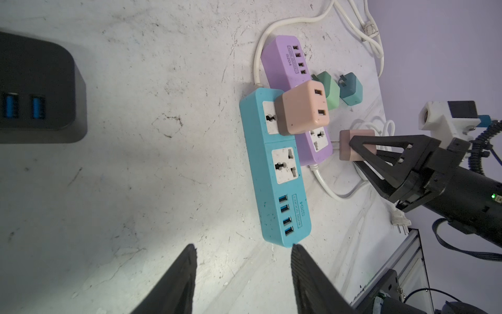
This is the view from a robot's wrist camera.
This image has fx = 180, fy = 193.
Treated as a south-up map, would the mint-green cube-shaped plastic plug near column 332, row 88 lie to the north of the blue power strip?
no
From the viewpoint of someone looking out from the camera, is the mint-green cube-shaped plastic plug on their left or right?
right
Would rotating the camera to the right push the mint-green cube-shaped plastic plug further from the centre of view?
no
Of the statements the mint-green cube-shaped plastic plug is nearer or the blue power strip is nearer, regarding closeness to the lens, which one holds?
the blue power strip is nearer
